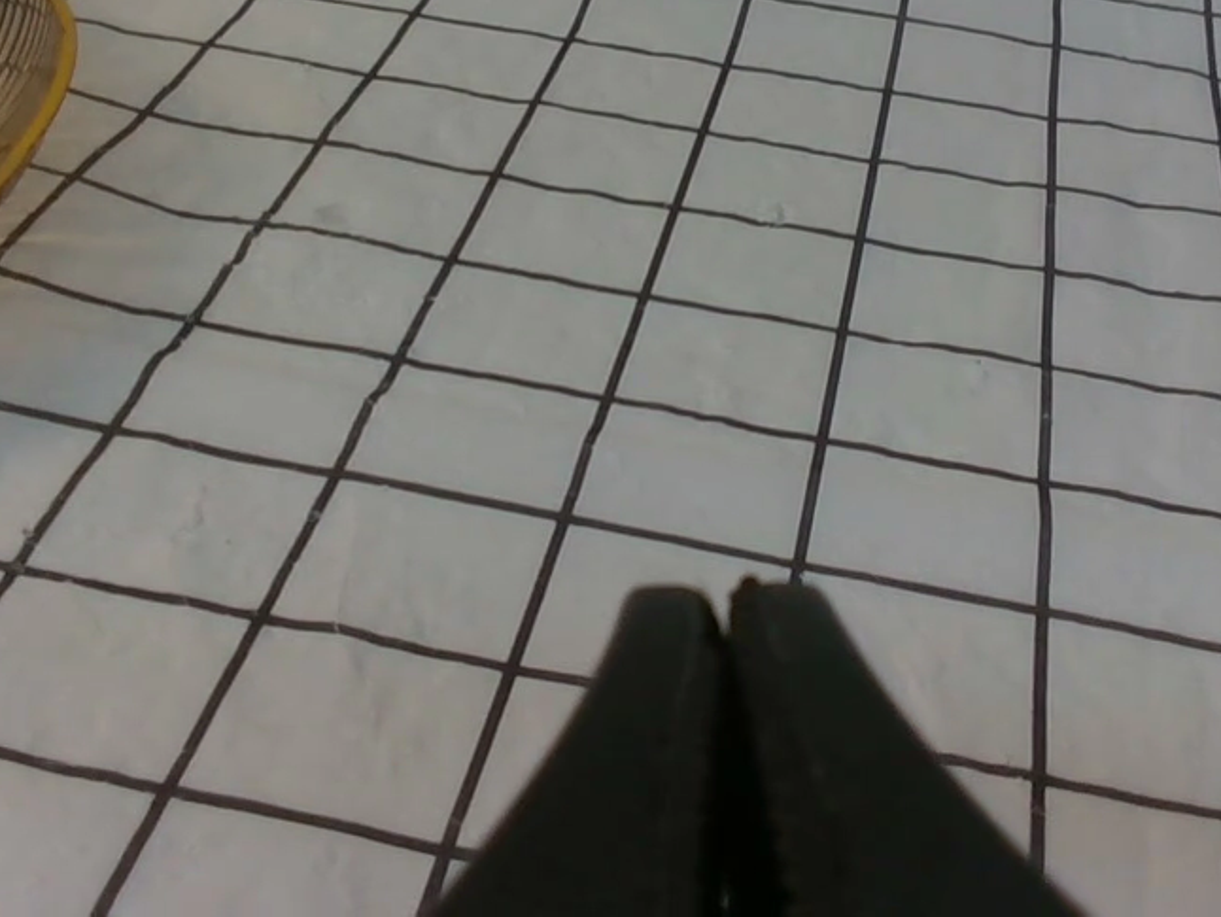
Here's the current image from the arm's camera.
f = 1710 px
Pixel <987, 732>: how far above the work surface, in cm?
0.0 centimetres
